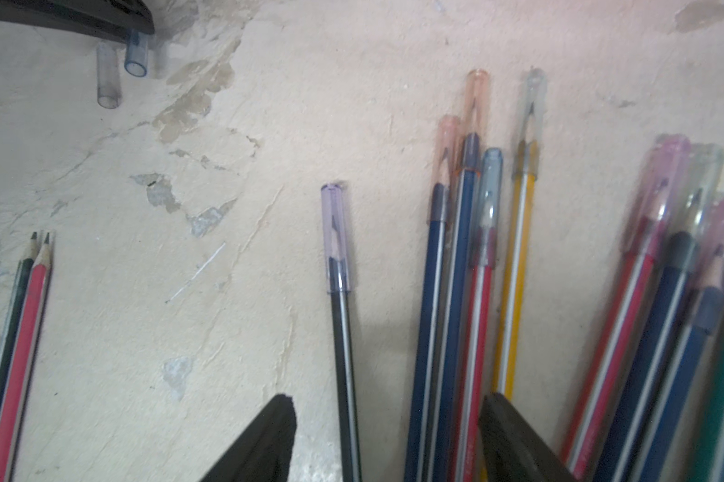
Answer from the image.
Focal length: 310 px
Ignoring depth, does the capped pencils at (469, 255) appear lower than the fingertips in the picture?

no

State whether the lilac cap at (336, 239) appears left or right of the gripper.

left

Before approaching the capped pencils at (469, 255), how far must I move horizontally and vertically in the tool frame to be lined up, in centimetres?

right by 3.2; up by 2.7

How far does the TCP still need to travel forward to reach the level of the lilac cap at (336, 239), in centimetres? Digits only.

6.5

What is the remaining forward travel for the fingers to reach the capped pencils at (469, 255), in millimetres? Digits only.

48

